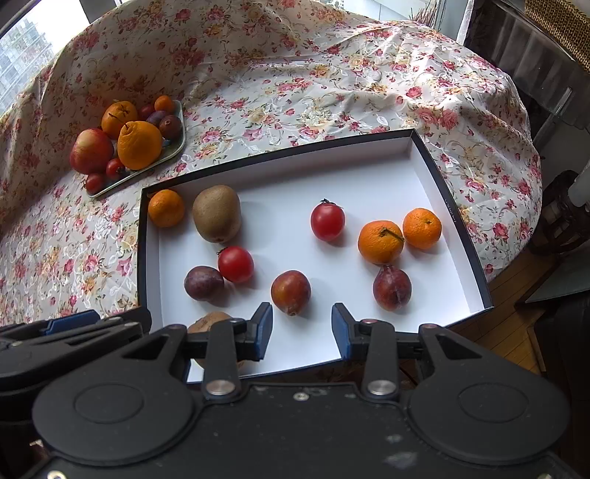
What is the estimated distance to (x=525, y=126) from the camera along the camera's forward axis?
1.140ft

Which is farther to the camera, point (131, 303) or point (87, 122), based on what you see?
point (87, 122)

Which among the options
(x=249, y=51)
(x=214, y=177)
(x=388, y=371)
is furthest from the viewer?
(x=249, y=51)

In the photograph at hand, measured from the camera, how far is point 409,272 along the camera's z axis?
0.862ft

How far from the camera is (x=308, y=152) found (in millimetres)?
289

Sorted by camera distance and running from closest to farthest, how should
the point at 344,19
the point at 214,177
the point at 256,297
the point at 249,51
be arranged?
the point at 256,297
the point at 214,177
the point at 249,51
the point at 344,19

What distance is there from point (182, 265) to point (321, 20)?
0.53 m

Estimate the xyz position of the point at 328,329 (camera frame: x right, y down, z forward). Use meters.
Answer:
(0.023, 0.081, 0.247)

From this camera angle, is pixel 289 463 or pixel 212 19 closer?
pixel 289 463

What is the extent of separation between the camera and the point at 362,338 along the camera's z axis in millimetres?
92

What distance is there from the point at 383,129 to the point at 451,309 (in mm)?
243

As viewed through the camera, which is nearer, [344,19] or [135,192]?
[135,192]

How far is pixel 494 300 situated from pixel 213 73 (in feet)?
2.82

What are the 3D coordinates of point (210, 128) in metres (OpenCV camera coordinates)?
(-0.137, -0.166, 0.364)

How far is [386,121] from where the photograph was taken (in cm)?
34.5

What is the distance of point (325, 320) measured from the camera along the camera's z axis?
0.25 m

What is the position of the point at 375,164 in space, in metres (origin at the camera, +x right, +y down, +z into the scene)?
(0.087, -0.093, 0.312)

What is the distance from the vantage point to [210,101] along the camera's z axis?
395 mm

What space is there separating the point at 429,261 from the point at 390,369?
9.09 inches

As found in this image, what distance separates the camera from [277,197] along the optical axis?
0.991 ft

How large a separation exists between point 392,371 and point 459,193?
30.6 centimetres

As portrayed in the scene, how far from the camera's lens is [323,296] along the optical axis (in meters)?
0.26

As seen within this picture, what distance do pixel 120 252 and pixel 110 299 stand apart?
60mm
